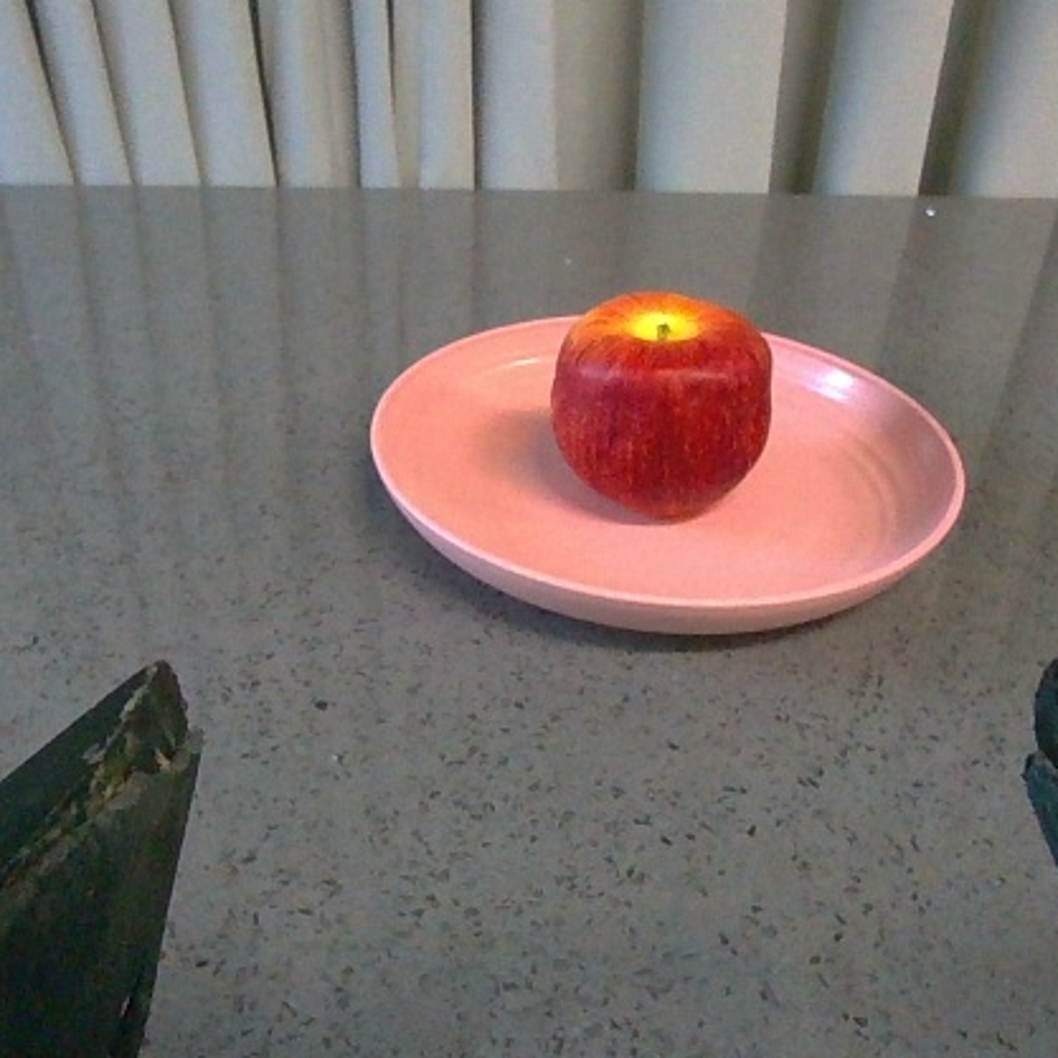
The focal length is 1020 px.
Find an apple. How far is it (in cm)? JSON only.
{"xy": [663, 374], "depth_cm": 30.2}
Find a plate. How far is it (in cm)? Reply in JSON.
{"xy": [853, 493], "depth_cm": 34.8}
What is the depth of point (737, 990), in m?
0.20
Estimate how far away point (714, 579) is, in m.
0.31
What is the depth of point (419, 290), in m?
0.54
